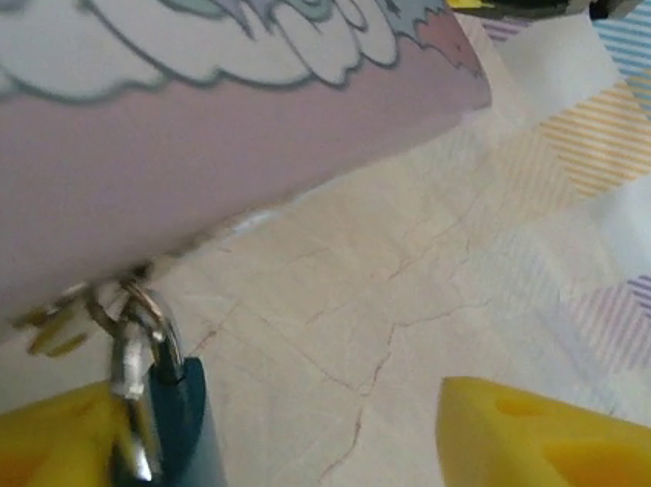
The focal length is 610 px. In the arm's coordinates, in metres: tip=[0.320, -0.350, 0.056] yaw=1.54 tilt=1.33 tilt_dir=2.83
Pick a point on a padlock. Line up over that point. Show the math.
Padlock: pixel (167, 470)
Where the gripper would land: (140, 465)
Error right in the picture: about -0.021 m (measured in the arm's xy plane; from this camera angle, the point appears right of the landing spot)
Error up in the picture: about -0.014 m
Picture right, in the arm's axes = (cos(yaw), sin(yaw)) = (cos(1.54), sin(1.54)) = (0.031, 1.000)
Picture up, in the arm's axes = (-sin(yaw), cos(yaw)) = (-1.000, 0.031)
Move = error right * picture right + error up * picture up = -0.021 * (0.031, 1.000) + (-0.014) * (-1.000, 0.031) = (0.013, -0.021) m
Target = tip + move = (0.320, -0.350) + (0.013, -0.021) = (0.333, -0.371) m
Length of the move = sqrt(0.013^2 + (-0.021)^2) = 0.025 m
Lined up already (within 0.02 m)? 0.025 >= 0.02, so no
